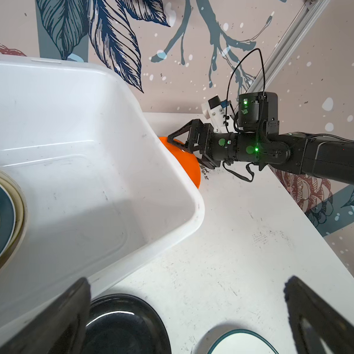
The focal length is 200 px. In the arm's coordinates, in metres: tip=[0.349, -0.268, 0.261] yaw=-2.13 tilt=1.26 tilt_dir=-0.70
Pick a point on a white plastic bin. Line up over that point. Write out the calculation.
White plastic bin: at (76, 128)
Where the gripper would land: (106, 345)
Gap right in the image ~ -0.143 m
Gap up in the image ~ 0.303 m
Image right, in the arm's axes = (cos(yaw), sin(yaw)) = (cos(-2.13), sin(-2.13)) = (-0.531, -0.848)
Image up, in the arm's axes = (-sin(yaw), cos(yaw)) = (0.848, -0.531)
Move = gap right * image right + gap up * image up = -0.143 * (-0.531, -0.848) + 0.303 * (0.848, -0.531) = (0.333, -0.040) m
New position = tip + move = (0.349, -0.268) + (0.333, -0.040) = (0.682, -0.308) m
Distance to move = sqrt(0.333**2 + (-0.040)**2) = 0.335 m
Lined up before the move (within 0.02 m)? 0.335 >= 0.02, so no
